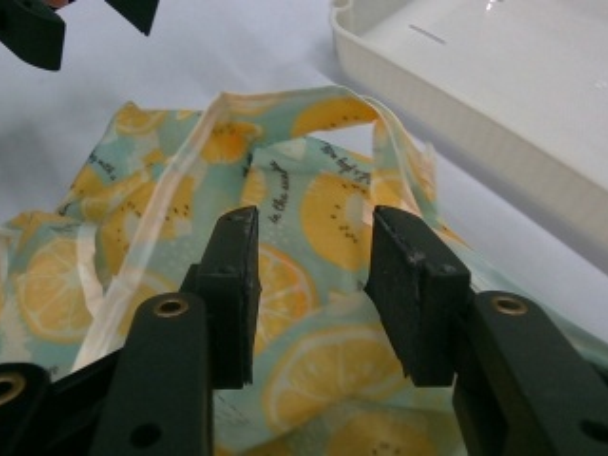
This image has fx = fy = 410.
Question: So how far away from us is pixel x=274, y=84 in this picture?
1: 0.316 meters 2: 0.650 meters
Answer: 1

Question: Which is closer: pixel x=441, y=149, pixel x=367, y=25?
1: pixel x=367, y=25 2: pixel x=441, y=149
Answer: 2

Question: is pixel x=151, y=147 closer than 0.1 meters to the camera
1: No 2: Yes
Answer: 1

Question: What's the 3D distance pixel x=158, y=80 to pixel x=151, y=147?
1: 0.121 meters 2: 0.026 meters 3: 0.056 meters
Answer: 1

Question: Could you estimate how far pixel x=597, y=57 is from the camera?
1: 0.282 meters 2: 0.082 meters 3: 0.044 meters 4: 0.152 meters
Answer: 1

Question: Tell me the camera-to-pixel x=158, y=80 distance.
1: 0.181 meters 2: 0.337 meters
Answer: 2

